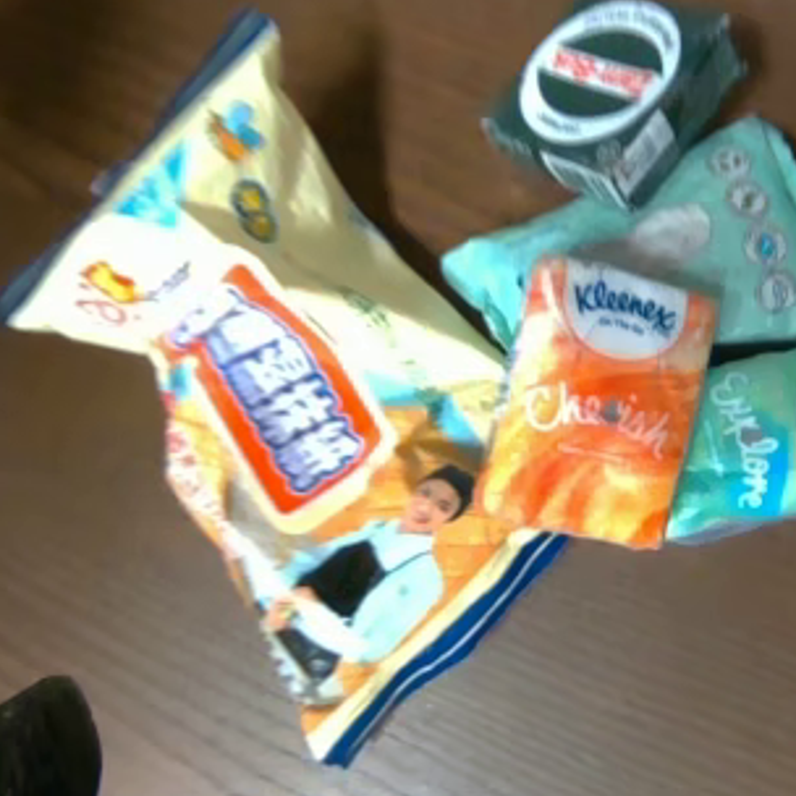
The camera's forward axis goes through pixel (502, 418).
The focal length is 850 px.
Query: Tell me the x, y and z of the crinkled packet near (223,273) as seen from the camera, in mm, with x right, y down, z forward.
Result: -81, -42, 246
